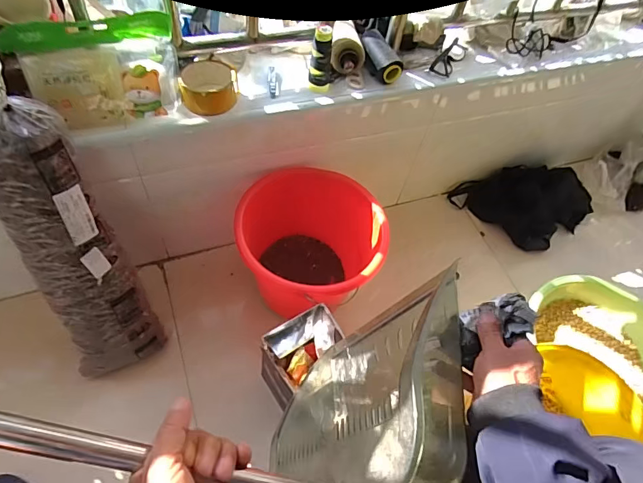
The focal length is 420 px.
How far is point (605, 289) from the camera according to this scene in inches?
37.39

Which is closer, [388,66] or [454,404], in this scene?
[454,404]

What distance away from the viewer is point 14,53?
1.907 ft

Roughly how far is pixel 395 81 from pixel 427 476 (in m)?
0.659

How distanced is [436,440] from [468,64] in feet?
2.426

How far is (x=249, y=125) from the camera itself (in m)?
0.728

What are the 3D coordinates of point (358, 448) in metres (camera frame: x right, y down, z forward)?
(0.033, 0.186, 0.381)

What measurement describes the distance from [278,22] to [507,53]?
0.472m

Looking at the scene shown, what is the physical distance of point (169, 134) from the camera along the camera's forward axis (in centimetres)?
69.4

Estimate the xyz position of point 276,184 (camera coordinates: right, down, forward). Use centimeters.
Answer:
(-8.5, -10.9, 80.7)

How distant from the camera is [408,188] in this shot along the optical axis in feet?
3.507

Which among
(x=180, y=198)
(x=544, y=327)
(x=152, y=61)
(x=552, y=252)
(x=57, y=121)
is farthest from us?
(x=552, y=252)

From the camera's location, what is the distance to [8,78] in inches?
23.39

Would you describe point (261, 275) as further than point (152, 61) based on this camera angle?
Yes

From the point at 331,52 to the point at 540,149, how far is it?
697 millimetres

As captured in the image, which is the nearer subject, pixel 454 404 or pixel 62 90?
pixel 454 404

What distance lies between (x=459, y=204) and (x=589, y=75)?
90.3 cm

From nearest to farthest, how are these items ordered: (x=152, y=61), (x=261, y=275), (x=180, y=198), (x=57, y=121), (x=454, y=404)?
(x=454, y=404) → (x=57, y=121) → (x=152, y=61) → (x=261, y=275) → (x=180, y=198)

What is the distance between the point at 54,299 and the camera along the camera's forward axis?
0.676 metres

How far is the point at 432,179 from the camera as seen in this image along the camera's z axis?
1089 millimetres

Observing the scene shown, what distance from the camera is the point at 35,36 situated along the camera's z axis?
22.63 inches

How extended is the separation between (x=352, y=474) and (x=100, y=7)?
75.3 cm

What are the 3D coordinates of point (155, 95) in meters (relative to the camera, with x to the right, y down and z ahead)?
(-0.258, -0.226, 0.657)
